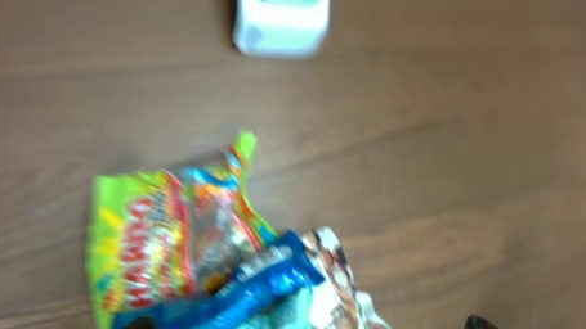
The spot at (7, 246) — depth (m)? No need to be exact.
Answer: Estimated at 0.36 m.
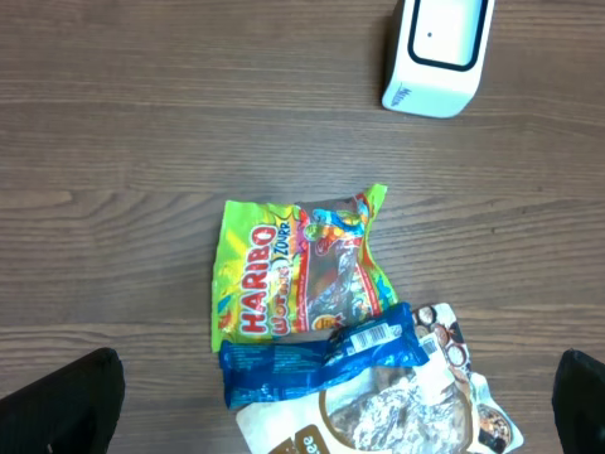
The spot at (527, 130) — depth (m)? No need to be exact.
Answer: Estimated at 0.46 m.
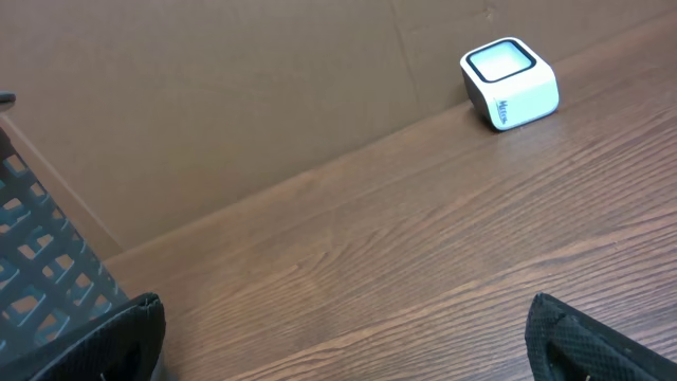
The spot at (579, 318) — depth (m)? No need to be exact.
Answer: Estimated at 0.07 m.
